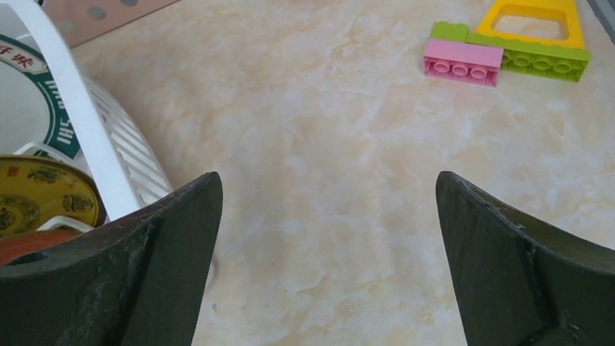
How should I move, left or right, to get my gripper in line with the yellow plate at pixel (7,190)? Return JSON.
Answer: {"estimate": "left"}
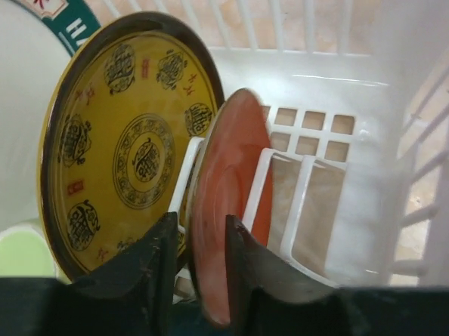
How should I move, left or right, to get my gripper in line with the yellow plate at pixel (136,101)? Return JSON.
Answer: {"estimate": "left"}
